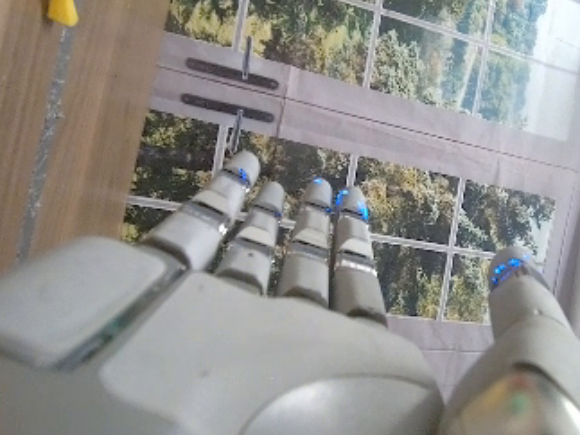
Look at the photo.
Would you say the surface at (419, 106) sits under 30 centimeters away from the camera? (Y/N)
Answer: N
What's the depth of the surface at (42, 139) in this frame?
Answer: The surface at (42, 139) lies at roughly 32.9 centimeters from the camera.
What is the depth value of the surface at (430, 87)?
Answer: The camera sees the surface at (430, 87) at a depth of 62.9 centimeters.
